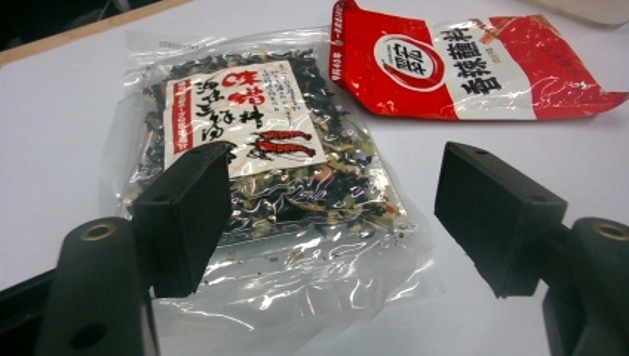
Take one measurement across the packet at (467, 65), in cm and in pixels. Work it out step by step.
Actual span ≈ 20.1 cm
Edges: (331, 54), (590, 75)
Apparent span = √((590 − 331)² + (75 − 54)²) = 260 px
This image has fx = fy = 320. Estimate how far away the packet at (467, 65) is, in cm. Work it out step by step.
Distance = focal length × actual span / apparent span = 320 × 20.1 / 260 = 24.7 cm
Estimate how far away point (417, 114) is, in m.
0.24
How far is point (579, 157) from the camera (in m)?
0.22
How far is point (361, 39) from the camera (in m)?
0.29
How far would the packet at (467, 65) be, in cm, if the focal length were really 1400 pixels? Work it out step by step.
Distance = focal length × actual span / apparent span = 1400 × 20.1 / 260 = 108.2 cm
